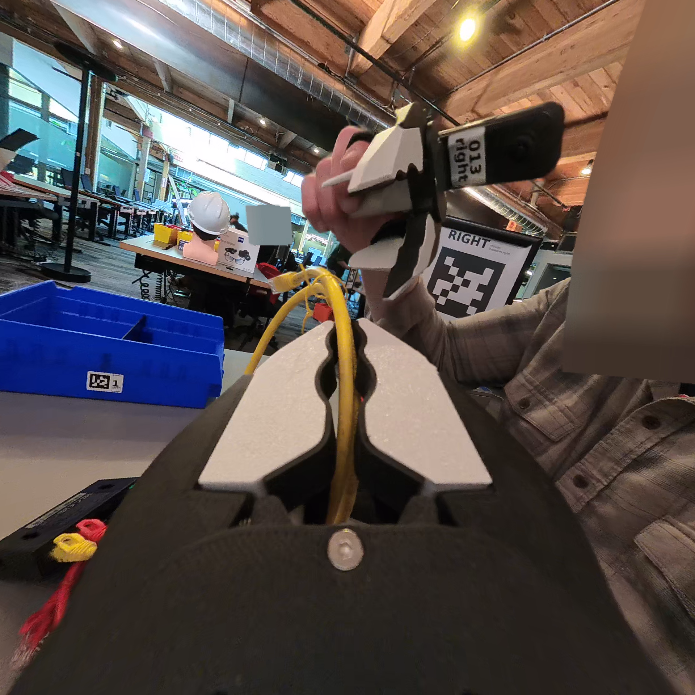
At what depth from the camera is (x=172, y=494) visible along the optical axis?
0.061m

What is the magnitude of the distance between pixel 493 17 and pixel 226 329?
3731mm

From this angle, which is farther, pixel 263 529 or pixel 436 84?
pixel 436 84

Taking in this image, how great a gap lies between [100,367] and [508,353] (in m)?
0.575

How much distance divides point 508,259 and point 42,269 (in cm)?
398.6

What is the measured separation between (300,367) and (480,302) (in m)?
0.705

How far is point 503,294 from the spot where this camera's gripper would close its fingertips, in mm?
663

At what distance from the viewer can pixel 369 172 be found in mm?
143

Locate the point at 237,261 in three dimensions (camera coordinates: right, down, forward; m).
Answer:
(-0.720, -0.566, 1.912)

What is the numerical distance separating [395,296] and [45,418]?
454 mm

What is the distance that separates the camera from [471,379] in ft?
1.531

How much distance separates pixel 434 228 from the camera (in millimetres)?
230

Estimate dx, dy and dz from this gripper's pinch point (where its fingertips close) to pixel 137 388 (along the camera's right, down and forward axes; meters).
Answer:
(-0.307, 0.071, 0.284)

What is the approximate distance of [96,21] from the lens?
280.7 cm

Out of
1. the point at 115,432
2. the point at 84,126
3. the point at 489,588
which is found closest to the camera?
the point at 489,588

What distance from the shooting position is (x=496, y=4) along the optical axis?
2450mm

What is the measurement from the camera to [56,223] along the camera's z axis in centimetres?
379.5

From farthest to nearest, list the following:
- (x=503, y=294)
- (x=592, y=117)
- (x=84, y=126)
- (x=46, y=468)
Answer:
1. (x=592, y=117)
2. (x=84, y=126)
3. (x=503, y=294)
4. (x=46, y=468)

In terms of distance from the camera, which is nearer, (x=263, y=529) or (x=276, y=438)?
(x=263, y=529)

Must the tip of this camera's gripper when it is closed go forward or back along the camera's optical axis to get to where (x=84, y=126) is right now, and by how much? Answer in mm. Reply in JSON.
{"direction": "forward", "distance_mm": 2404}

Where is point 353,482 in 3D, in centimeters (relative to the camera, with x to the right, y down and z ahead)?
(0.2, 5.0, 10.8)

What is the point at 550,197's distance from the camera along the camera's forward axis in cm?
460.2

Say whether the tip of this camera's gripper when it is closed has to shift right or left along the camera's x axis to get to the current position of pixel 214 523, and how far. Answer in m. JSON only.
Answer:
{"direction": "left", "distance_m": 0.026}

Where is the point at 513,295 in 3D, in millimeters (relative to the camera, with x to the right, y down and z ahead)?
(385, -120, 677)

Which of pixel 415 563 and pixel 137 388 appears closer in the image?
pixel 415 563

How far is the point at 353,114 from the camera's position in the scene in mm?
3406

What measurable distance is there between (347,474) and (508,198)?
5611mm
